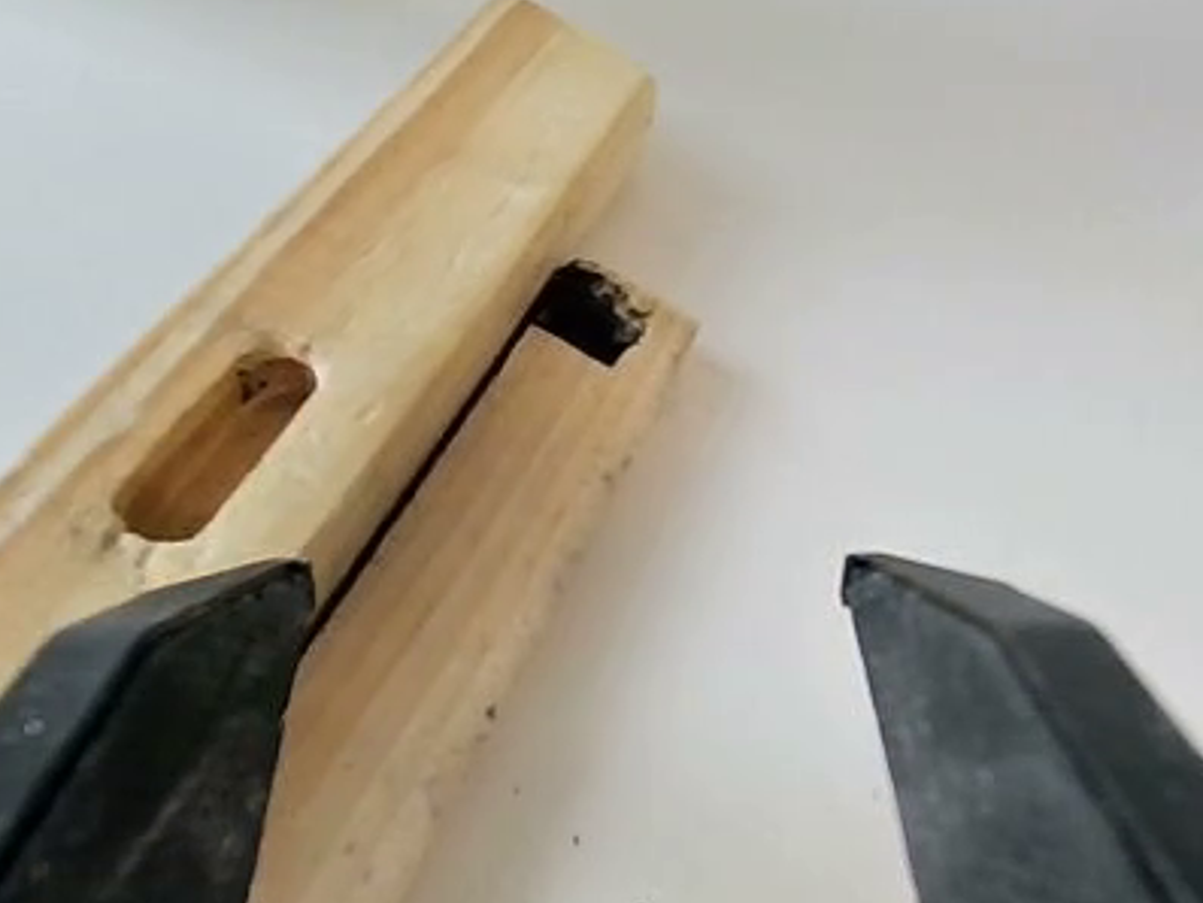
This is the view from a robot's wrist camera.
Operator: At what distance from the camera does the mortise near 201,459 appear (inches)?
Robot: approximately 4.6 inches
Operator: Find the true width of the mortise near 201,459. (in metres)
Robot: approximately 0.010 metres
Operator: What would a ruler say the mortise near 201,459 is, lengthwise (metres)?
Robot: approximately 0.030 metres
